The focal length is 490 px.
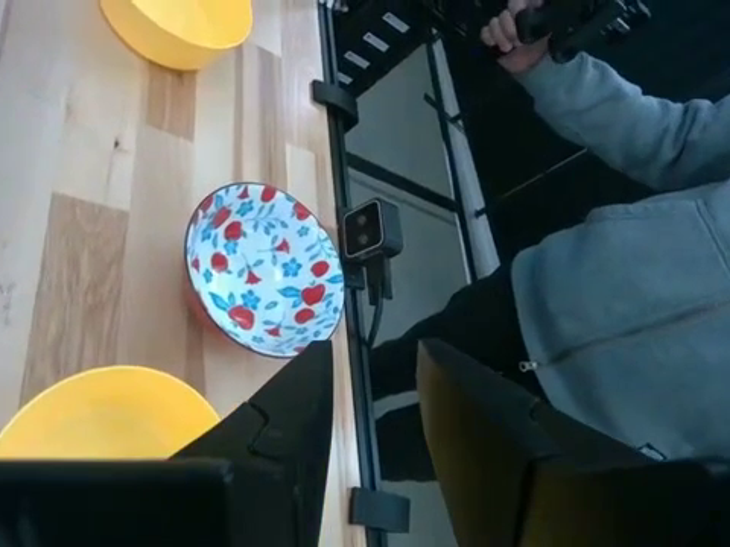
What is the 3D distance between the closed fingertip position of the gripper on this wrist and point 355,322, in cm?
31.6

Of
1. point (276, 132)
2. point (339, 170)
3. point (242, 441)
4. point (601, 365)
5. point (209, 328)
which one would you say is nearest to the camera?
point (242, 441)

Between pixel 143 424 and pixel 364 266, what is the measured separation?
229mm

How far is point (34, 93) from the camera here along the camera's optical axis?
30.0 cm

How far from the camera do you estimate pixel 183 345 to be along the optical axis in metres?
0.31

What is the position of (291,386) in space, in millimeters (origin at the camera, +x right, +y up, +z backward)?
(-12, -18, -79)

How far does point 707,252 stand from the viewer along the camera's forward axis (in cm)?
51.2

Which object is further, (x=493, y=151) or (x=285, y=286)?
(x=493, y=151)

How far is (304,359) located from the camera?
0.09 meters

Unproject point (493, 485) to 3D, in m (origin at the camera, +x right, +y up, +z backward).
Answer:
(0.018, -0.030, -0.070)

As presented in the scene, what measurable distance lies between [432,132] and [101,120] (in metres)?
2.29

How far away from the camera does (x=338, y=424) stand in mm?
374

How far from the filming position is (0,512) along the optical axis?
34mm

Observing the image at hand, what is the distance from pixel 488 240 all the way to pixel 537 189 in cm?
32.5

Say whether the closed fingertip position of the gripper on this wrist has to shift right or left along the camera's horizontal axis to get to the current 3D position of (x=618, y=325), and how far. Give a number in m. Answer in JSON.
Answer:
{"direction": "right", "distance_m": 0.275}

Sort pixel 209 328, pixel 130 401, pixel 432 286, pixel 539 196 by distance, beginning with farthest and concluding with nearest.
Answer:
pixel 539 196, pixel 432 286, pixel 209 328, pixel 130 401

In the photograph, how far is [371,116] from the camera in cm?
215.0

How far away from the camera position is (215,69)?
41.5 cm

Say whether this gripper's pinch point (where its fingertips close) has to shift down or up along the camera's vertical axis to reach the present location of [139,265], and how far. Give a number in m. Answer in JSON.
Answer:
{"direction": "up", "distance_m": 0.026}

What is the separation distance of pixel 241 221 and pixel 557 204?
7.020 feet

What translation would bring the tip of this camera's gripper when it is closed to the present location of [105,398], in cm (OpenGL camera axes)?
(-14.2, -4.7, -14.3)

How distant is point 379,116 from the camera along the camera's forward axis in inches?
86.56

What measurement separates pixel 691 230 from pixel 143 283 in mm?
526

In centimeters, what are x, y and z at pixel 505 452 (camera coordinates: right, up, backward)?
(1.9, -2.4, -6.7)

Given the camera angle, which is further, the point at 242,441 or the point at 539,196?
the point at 539,196

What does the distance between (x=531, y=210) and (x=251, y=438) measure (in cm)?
243.1

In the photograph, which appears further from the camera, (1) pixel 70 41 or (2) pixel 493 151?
(2) pixel 493 151
